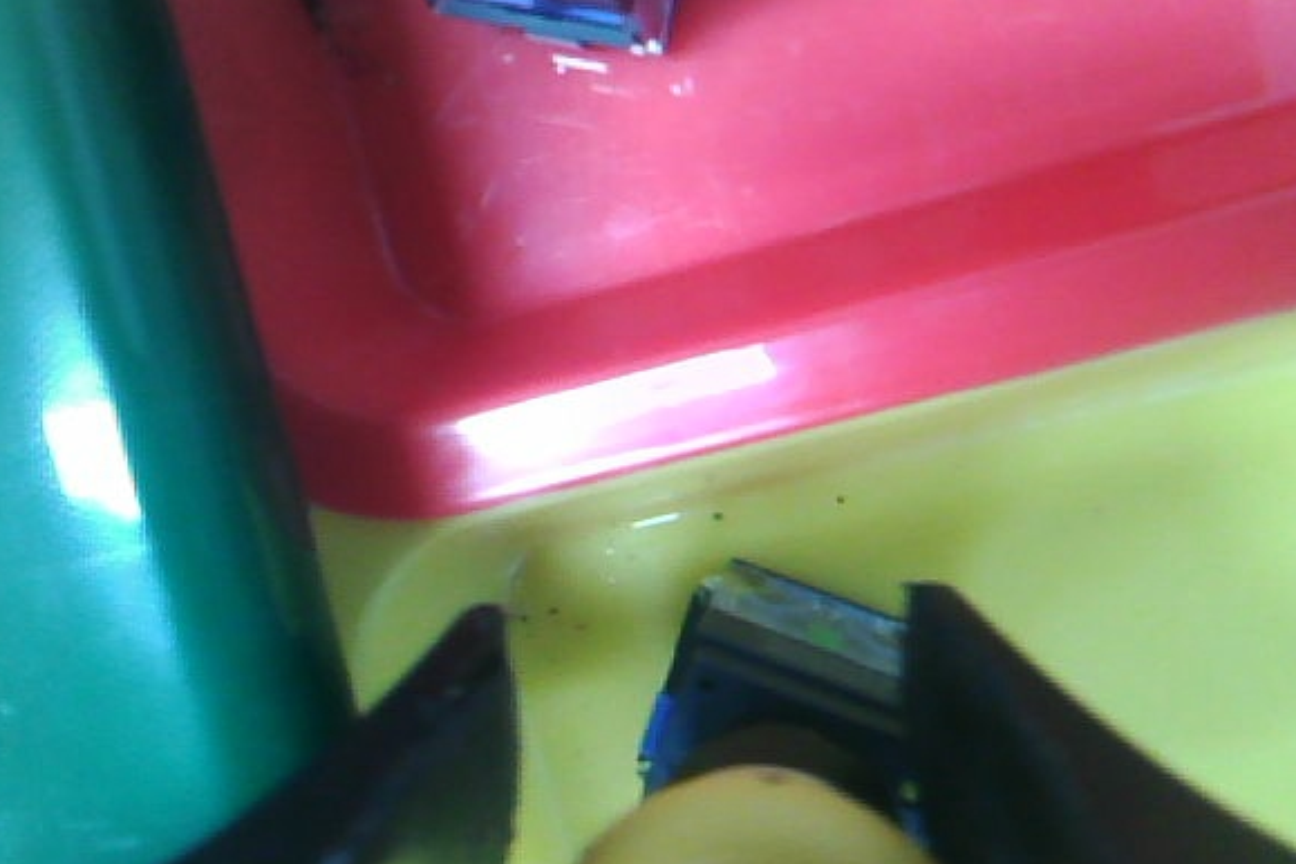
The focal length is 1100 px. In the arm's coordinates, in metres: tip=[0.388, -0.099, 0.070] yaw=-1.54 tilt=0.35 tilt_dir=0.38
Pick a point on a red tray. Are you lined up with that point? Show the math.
Red tray: pixel (885, 119)
Going straight down, the gripper lands at: (726, 684)
Error right in the image ≈ 0.019 m
Error up in the image ≈ 0.068 m
Image right, in the arm's axes = (cos(yaw), sin(yaw)) = (cos(-1.54), sin(-1.54)) = (0.031, -1.000)
Image up, in the arm's axes = (-sin(yaw), cos(yaw)) = (1.000, 0.031)
Move = error right · image right + error up · image up = 0.019 · (0.031, -1.000) + 0.068 · (1.000, 0.031) = (0.069, -0.017) m
New position = tip + move = (0.388, -0.099) + (0.069, -0.017) = (0.457, -0.116) m
Distance to move = √(0.069² + (-0.017)²) = 0.071 m
Lined up (within 0.02 m)? 0.071 ≥ 0.02, so no
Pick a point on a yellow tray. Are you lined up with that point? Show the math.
Yellow tray: pixel (1153, 518)
Going straight down, the gripper lands at: (726, 684)
Error right in the image ≈ 0.056 m
Error up in the image ≈ 0.009 m
Image right, in the arm's axes = (cos(yaw), sin(yaw)) = (cos(-1.54), sin(-1.54)) = (0.031, -1.000)
Image up, in the arm's axes = (-sin(yaw), cos(yaw)) = (1.000, 0.031)
Move = error right · image right + error up · image up = 0.056 · (0.031, -1.000) + 0.009 · (1.000, 0.031) = (0.011, -0.056) m
New position = tip + move = (0.388, -0.099) + (0.011, -0.056) = (0.399, -0.155) m
Distance to move = √(0.011² + (-0.056)²) = 0.057 m
Lined up (within 0.02 m)? 0.057 ≥ 0.02, so no
